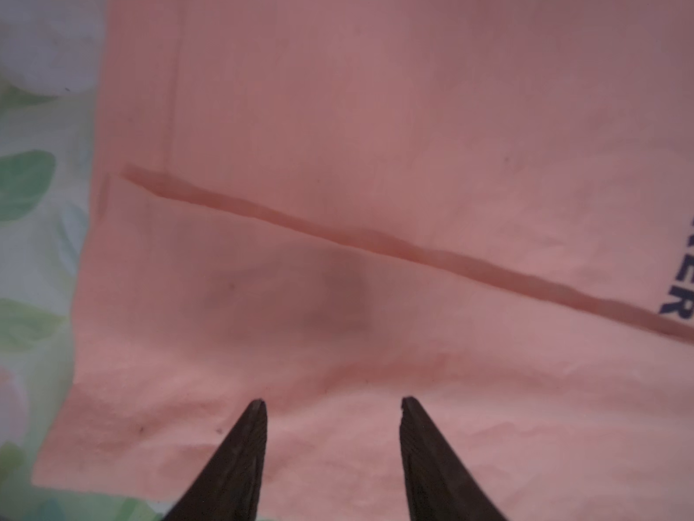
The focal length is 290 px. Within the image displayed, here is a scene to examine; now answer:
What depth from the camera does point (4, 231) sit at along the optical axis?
0.366 ft

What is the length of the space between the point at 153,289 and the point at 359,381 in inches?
3.63

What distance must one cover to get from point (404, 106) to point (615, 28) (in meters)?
0.08

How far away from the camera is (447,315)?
12.4 cm

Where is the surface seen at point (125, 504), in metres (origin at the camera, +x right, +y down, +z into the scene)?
(-0.101, 0.104, 0.135)

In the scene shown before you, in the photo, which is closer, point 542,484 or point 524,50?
point 524,50

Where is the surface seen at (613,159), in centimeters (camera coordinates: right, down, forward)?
(10.2, -3.6, 11.6)

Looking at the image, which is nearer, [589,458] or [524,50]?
[524,50]

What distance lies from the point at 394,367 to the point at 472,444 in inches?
1.86

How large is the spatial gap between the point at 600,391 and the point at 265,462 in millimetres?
146

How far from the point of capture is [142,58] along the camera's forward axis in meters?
0.10

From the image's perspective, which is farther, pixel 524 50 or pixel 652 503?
pixel 652 503

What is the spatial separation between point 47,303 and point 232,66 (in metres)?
0.12

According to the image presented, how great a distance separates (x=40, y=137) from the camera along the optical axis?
0.11 m

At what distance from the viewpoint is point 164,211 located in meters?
0.11

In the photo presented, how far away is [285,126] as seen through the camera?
0.357 ft

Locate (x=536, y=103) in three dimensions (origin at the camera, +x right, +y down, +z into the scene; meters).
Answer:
(0.071, -0.055, 0.112)

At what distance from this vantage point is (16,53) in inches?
4.00

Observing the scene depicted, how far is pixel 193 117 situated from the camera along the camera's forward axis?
107 mm

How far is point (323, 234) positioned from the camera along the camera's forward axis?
0.12 metres

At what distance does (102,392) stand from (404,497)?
0.14 meters
